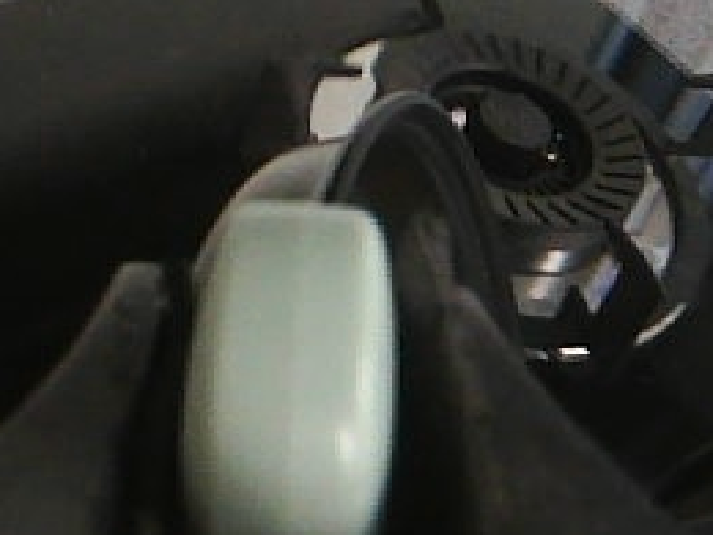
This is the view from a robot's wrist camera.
Q: What is the depth value of the spot at pixel (286,456)? Use a full sentence.
A: The spot at pixel (286,456) lies at roughly 9.8 centimeters from the camera.
Q: Check which of the spot at pixel (692,264) and the spot at pixel (86,500) is farther from the camera. Use a full sentence.
A: Of the spot at pixel (692,264) and the spot at pixel (86,500), the one farther from the camera is the spot at pixel (692,264).
Q: How far is the spot at pixel (678,476) from me, looking through this camera? Use a full sentence.
A: The spot at pixel (678,476) is at a depth of 35.9 centimeters.
Q: How far does the spot at pixel (390,473) lie from the point of view of this shot? Use a full sentence.
A: In camera coordinates, the spot at pixel (390,473) has a depth of 10.3 centimeters.
Q: Along the viewing direction, how far away is the spot at pixel (429,311)? Use a full sentence.
A: From the lens, the spot at pixel (429,311) is about 11.2 centimeters away.
